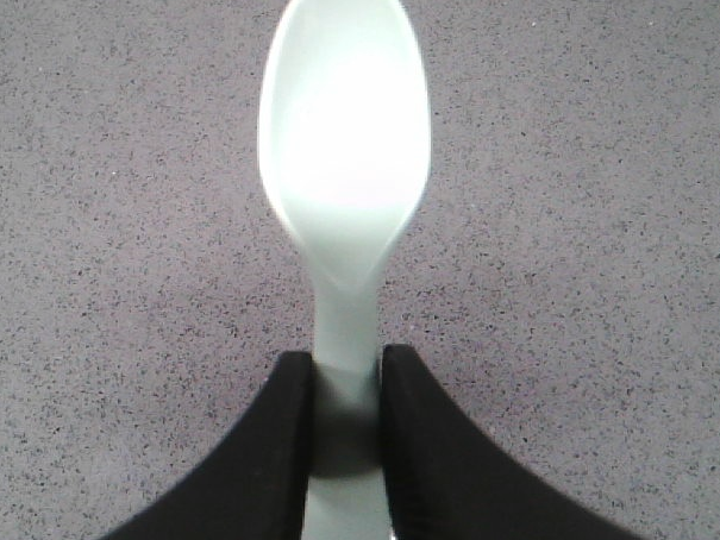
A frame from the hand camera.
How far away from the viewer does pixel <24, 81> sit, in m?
roughly 0.421 m

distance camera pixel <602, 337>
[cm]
roughly 38.3 cm

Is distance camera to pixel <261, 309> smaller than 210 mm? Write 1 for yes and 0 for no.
0

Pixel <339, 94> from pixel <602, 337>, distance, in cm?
roughly 32.7 cm

